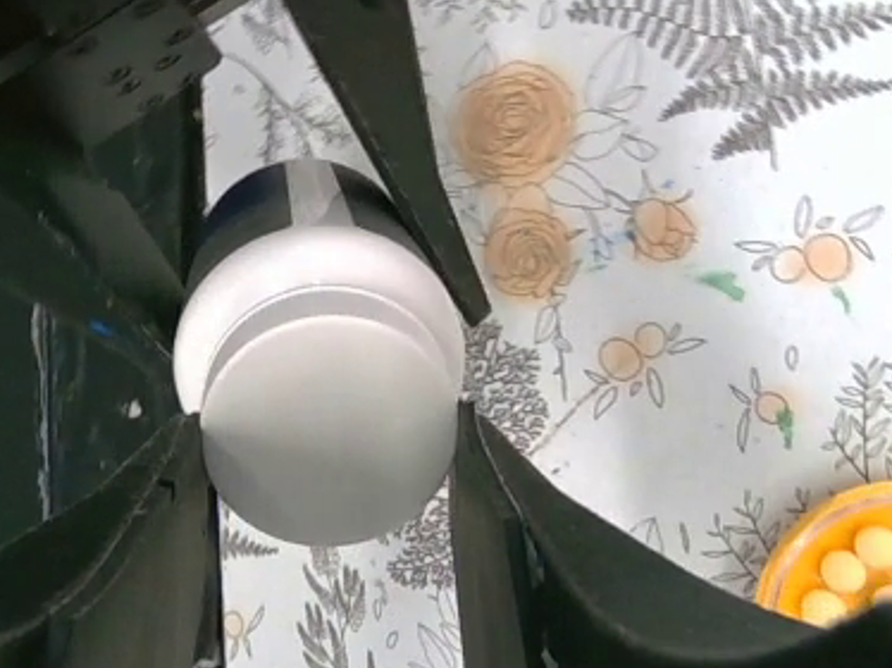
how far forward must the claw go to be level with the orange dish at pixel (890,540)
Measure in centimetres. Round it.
2 cm.
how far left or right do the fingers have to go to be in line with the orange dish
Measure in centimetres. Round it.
14 cm to the right.
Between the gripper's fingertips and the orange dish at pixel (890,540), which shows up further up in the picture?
The gripper's fingertips.
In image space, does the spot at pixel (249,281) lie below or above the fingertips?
Above.
